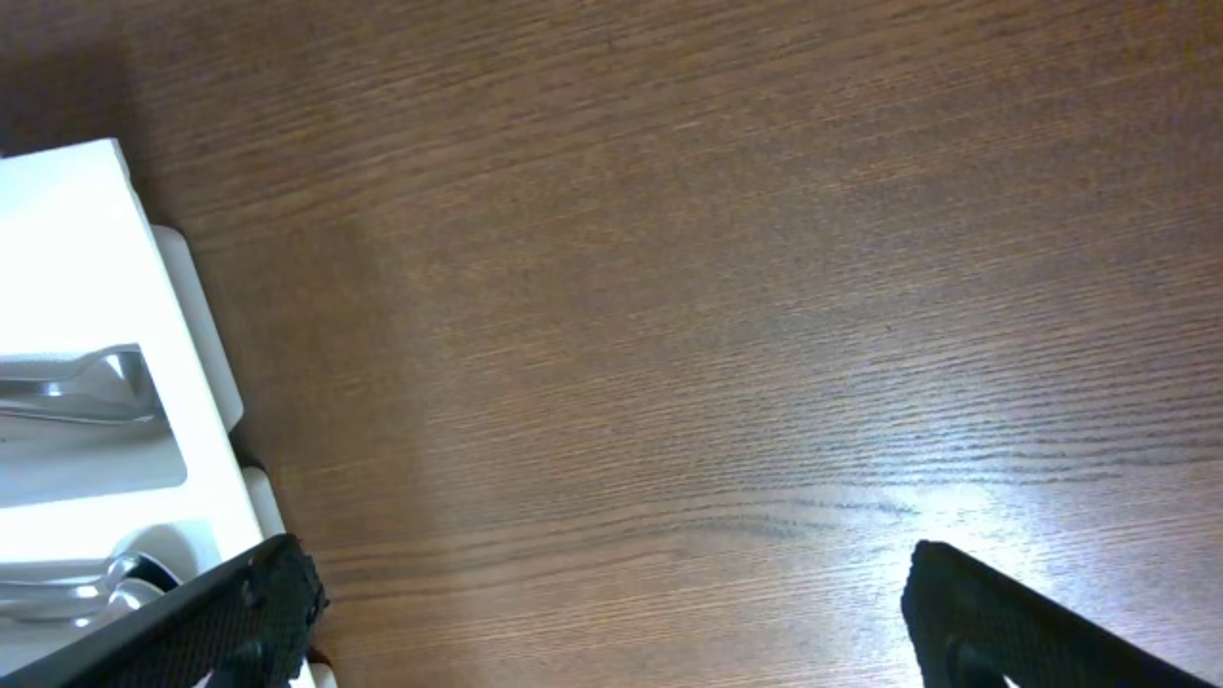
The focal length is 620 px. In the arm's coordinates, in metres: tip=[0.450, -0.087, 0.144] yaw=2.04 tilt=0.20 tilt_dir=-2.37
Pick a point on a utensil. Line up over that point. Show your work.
Utensil: at (90, 388)
Spot straight below the gripper: (631, 339)
Gap right in the picture ≈ -0.227 m
Gap up in the picture ≈ -0.025 m
Picture right, in the arm's axes = (cos(yaw), sin(yaw)) = (cos(2.04), sin(2.04)) = (-0.452, 0.892)
Picture up, in the arm's axes = (-sin(yaw), cos(yaw)) = (-0.892, -0.452)
Move = gap right * picture right + gap up * picture up = -0.227 * (-0.452, 0.892) + (-0.025) * (-0.892, -0.452) = (0.125, -0.191) m
Target = tip + move = (0.450, -0.087) + (0.125, -0.191) = (0.575, -0.278) m
Length of the move = sqrt(0.125^2 + (-0.191)^2) = 0.228 m
Already lined up (within 0.02 m)? 0.228 >= 0.02, so no
